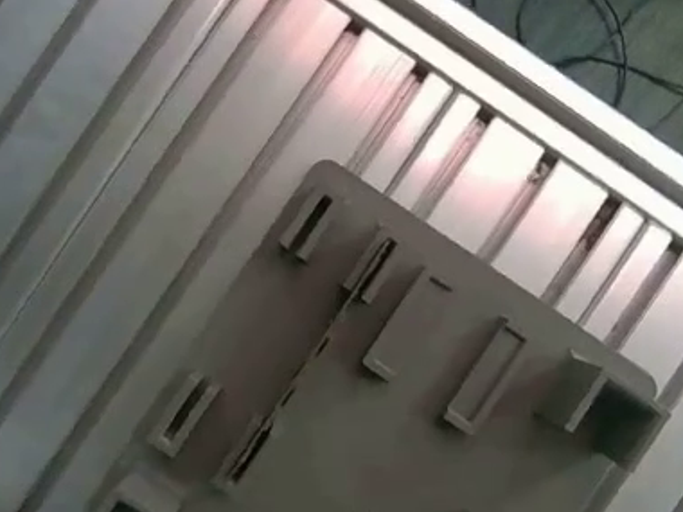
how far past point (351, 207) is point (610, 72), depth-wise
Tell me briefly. by 84.9 cm
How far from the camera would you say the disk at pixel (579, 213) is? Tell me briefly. I don't see the disk anywhere in the frame.
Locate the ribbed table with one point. (351, 103)
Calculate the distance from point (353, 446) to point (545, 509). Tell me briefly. approx 10.1 cm
